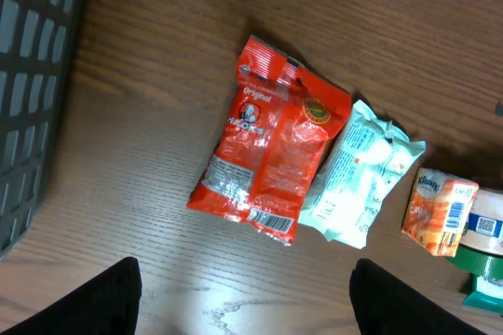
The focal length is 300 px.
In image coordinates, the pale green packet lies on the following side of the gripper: right.
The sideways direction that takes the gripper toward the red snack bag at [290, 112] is right.
